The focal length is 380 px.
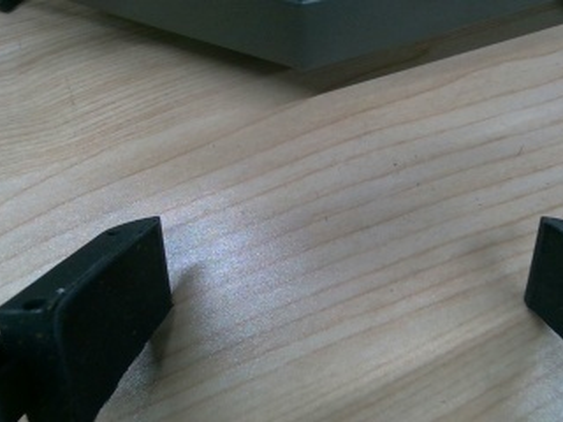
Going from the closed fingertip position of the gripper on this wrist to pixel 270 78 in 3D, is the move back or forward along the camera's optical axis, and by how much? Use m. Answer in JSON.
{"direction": "forward", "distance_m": 0.068}

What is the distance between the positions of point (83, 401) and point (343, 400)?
0.075 m

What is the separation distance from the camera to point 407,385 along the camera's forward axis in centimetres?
11.6

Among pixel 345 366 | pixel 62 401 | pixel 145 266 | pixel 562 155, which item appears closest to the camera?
pixel 62 401

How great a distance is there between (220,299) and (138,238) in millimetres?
55

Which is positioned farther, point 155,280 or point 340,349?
point 340,349

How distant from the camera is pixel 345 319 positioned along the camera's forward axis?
0.126 m

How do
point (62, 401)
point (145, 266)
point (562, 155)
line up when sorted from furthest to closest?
point (562, 155) → point (145, 266) → point (62, 401)

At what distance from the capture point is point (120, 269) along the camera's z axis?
0.251ft

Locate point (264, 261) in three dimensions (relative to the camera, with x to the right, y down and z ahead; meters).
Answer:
(-0.006, 0.018, 0.136)

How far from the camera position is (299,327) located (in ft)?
0.412

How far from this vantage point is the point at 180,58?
0.610 ft

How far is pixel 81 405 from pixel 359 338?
81 mm

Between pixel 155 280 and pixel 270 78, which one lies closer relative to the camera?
pixel 155 280

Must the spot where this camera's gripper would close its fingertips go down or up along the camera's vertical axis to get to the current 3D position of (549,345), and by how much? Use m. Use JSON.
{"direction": "down", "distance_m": 0.041}

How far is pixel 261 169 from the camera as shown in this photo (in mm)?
155

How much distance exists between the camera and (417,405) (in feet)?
0.370

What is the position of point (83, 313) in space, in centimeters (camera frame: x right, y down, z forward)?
(-3.3, 1.8, 6.7)

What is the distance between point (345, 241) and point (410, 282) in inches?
1.11

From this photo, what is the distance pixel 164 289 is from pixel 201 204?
5.4 cm

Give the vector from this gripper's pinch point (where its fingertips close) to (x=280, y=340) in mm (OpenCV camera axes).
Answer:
(-19, 36, 13)

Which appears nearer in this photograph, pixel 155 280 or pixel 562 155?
pixel 155 280

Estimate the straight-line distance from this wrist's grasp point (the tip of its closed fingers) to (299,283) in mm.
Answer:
30

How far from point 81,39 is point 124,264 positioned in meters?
0.163

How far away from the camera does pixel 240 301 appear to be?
0.430ft

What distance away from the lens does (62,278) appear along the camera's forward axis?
0.226 feet

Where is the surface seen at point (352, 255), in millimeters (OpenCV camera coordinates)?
(27, 17, 142)
